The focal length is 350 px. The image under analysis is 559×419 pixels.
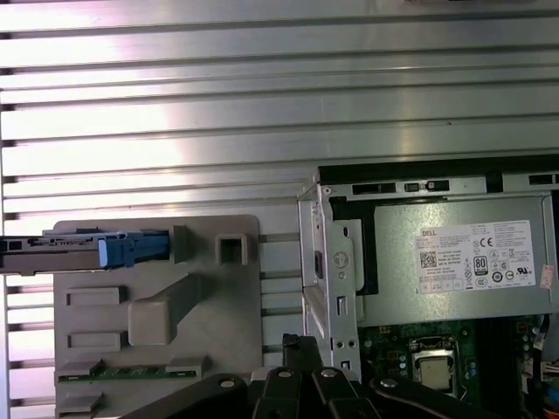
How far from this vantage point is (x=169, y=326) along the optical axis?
228 millimetres

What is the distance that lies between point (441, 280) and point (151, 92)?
33.9cm

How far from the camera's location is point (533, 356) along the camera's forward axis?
1.127 feet

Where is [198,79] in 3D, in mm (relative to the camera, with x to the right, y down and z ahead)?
(-89, -147, 378)

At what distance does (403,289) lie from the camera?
8.58 inches

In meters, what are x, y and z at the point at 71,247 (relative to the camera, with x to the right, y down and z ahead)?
(-0.133, 0.021, 0.217)

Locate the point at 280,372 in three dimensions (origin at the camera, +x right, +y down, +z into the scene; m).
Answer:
(0.000, 0.052, 0.112)

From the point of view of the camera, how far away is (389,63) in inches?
15.16

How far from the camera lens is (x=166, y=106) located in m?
0.376

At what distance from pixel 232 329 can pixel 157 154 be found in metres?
0.204

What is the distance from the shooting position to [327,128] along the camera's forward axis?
38.1 centimetres

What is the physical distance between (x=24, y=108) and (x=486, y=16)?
0.528 m

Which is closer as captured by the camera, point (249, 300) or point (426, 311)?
point (426, 311)

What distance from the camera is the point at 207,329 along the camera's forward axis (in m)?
0.362

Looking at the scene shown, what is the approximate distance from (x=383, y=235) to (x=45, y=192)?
0.356 metres

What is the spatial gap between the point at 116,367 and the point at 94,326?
4.8 cm

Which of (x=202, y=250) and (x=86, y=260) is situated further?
(x=202, y=250)

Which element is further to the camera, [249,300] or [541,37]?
[541,37]

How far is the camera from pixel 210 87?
37.8 cm

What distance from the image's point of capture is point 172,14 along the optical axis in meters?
0.379

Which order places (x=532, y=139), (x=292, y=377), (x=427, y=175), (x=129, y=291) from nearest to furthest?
1. (x=292, y=377)
2. (x=427, y=175)
3. (x=129, y=291)
4. (x=532, y=139)

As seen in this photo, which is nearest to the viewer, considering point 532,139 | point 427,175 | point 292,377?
point 292,377

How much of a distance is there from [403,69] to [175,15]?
0.856ft
